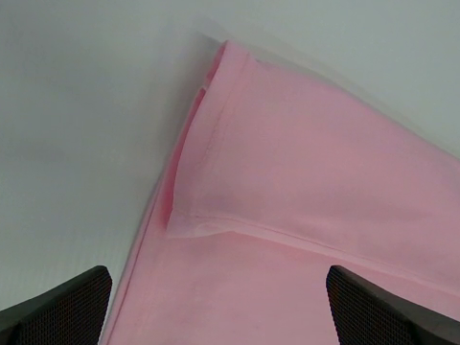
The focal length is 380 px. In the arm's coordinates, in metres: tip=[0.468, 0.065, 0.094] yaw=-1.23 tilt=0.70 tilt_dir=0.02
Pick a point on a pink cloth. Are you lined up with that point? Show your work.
Pink cloth: at (296, 184)
Spot straight below the gripper: (184, 228)
Error right in the picture ≈ 0.072 m
Error up in the picture ≈ 0.024 m
Picture right, in the arm's axes = (cos(yaw), sin(yaw)) = (cos(-1.23), sin(-1.23)) = (0.334, -0.942)
Picture up, in the arm's axes = (-sin(yaw), cos(yaw)) = (0.942, 0.334)
Move = error right × picture right + error up × picture up = 0.072 × (0.334, -0.942) + 0.024 × (0.942, 0.334) = (0.047, -0.060) m
Goal = tip + move = (0.468, 0.065) + (0.047, -0.060) = (0.515, 0.005) m
Length of the move = √(0.047² + (-0.060)²) = 0.076 m
Lined up (within 0.02 m)? 0.076 ≥ 0.02, so no
